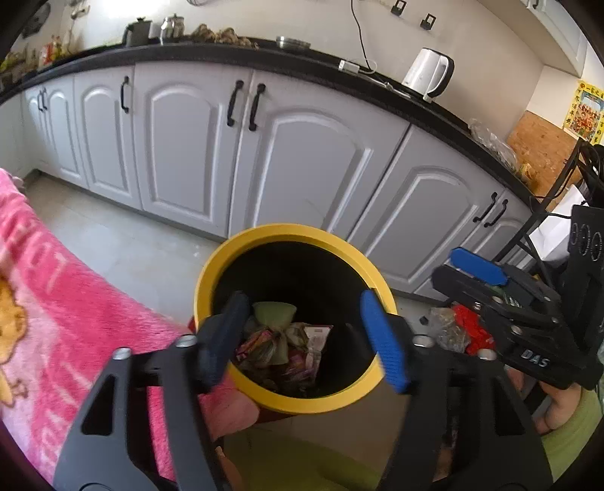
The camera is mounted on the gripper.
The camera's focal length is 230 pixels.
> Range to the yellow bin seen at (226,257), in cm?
approximately 29.5 cm
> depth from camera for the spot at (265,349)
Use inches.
approximately 14.5 in
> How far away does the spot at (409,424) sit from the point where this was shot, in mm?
approximately 43 mm
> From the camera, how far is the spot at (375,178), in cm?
approximately 57.7 cm
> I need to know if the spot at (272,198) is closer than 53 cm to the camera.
no
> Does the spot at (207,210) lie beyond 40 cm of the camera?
yes
